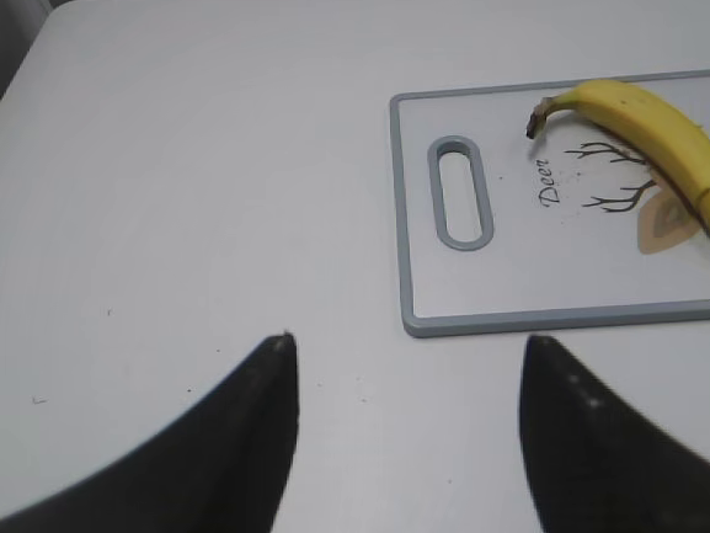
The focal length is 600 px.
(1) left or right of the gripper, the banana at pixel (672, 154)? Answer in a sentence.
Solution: The side of the gripper that the banana at pixel (672, 154) is on is the right.
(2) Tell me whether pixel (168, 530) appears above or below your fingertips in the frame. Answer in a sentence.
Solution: Pixel (168, 530) appears below the fingertips in the frame.
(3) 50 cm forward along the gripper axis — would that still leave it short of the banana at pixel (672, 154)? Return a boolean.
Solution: false
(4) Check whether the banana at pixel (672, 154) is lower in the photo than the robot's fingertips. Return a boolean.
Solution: False.
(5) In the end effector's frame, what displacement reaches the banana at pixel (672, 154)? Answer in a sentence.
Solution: Using the gripper's own axes, the move from the fingertips to the banana at pixel (672, 154) is 18.4 cm to the right, 3.2 cm down and 30.4 cm forward.
